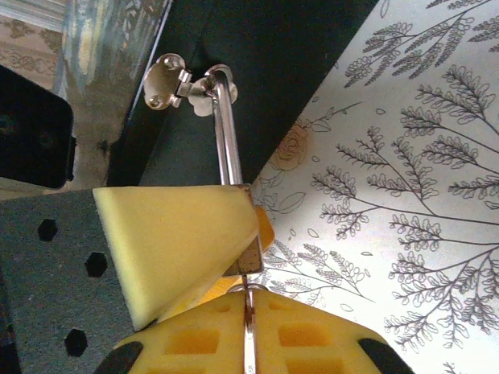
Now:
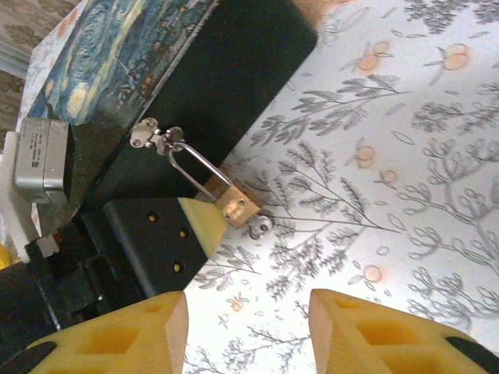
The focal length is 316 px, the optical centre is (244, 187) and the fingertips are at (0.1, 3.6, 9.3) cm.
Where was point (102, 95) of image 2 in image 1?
[107, 30]
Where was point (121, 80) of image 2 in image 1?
out of view
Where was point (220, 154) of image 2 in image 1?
[295, 100]
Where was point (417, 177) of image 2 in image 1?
out of view
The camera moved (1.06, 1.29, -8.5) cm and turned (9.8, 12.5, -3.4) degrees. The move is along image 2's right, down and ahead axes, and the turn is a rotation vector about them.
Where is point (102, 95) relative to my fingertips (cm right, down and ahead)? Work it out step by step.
In image 1: (107, 30)
Lens distortion: small
With the camera's turn undone = (107, 30) rotated by (-9.8, -12.5, 3.4) degrees = (38, 68)
Disparity in x = 38 - 102 = -64 px
Pixels from centre = 38 - 244 = -206 px
Depth = (focal length * move right - pixels from centre * move ahead) / disparity = (316 * 1.06 - (-206) * (-8.5)) / (-64) = (334.96 - 1751) / (-64) = -1416.04 / (-64) = 22.1 cm
Right of the camera = (x - centre x) * depth / focal length = (102 - 244) * 22.1 / 316 = -9.9 cm
Down from the camera = (y - centre y) * depth / focal length = (95 - 187) * 22.1 / 316 = -6.4 cm
Offset = (right, down, depth) - fingertips = (-9.9, -6.4, 22.1) - (0.1, 3.6, 9.3) = (-10.0, -10.0, 12.8) cm
Would closing now pinch that exact spot? no
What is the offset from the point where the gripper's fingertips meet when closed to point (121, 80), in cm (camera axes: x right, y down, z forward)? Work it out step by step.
In image 1: out of view, so can't triangulate
Depth by eye: about 20.9 cm
Right of the camera = (x - centre x) * depth / focal length = (121 - 244) * 20.9 / 316 = -8.1 cm
Down from the camera = (y - centre y) * depth / focal length = (80 - 187) * 20.9 / 316 = -7.1 cm
Offset = (right, down, depth) - fingertips = (-8.1, -7.1, 20.9) - (0.1, 3.6, 9.3) = (-8.2, -10.7, 11.6) cm
Would closing now pinch that exact spot? no
